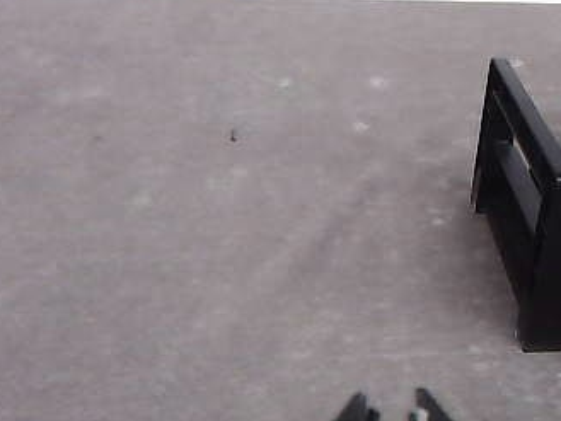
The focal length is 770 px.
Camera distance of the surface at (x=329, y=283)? I'd say 34 centimetres.
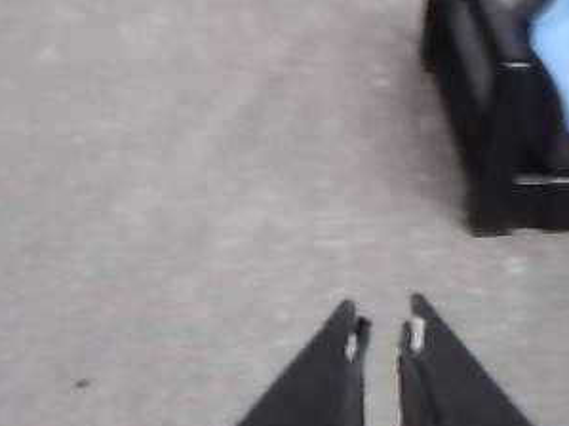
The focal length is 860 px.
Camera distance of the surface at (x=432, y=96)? I'd say 39 centimetres.
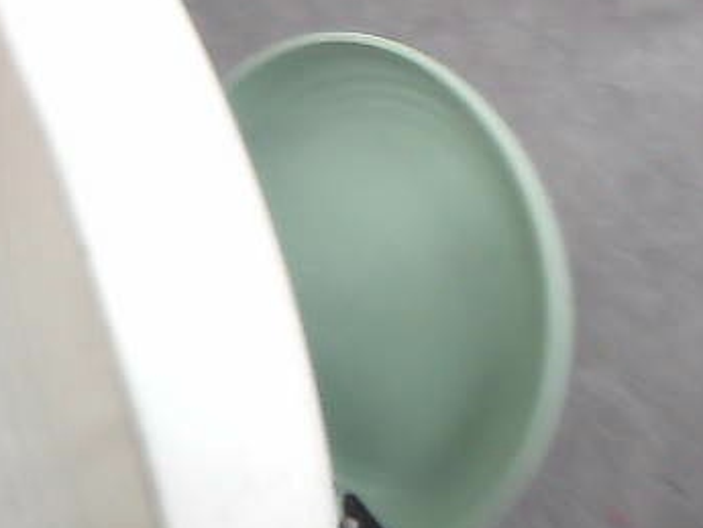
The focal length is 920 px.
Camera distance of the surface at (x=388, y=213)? I'd say 35 centimetres.
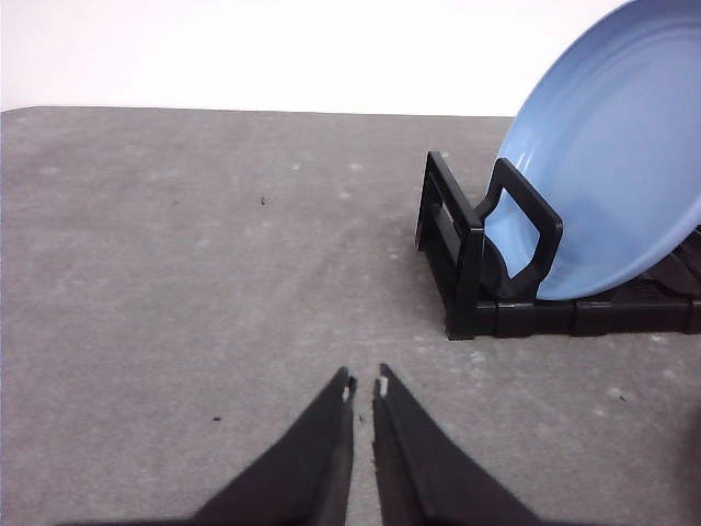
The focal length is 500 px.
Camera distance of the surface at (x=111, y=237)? I'd say 39 centimetres.
